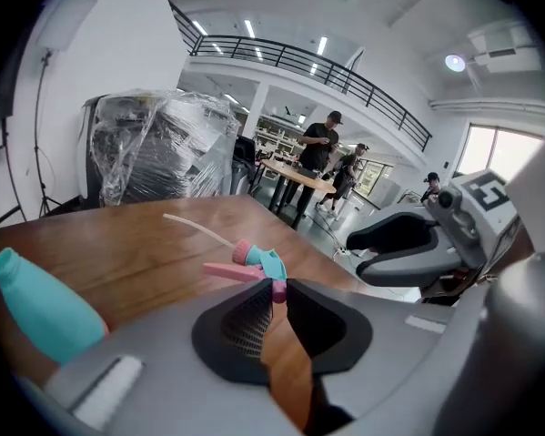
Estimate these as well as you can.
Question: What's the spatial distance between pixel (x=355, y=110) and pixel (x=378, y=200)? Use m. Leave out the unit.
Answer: 2.86

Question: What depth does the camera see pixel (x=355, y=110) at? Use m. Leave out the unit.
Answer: 2.40

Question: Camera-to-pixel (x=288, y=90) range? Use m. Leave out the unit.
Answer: 2.41

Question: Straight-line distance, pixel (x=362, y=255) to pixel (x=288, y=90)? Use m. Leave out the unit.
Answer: 3.69

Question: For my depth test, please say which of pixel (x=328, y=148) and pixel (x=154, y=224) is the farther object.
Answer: pixel (x=328, y=148)

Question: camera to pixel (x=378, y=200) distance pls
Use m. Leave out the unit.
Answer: 3.76

